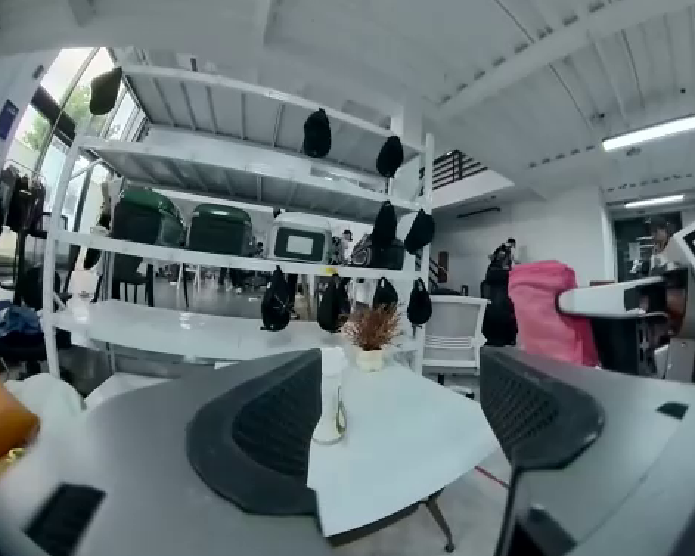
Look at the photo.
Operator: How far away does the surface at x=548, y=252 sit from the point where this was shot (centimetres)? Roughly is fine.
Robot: 306
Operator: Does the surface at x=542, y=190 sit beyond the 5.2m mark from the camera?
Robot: No.
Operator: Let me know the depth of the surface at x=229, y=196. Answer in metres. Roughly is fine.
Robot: 1.42
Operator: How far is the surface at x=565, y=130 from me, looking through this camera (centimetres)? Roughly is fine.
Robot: 148
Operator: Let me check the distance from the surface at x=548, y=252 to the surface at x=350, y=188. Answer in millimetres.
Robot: 4167
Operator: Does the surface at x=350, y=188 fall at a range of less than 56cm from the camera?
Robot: No.
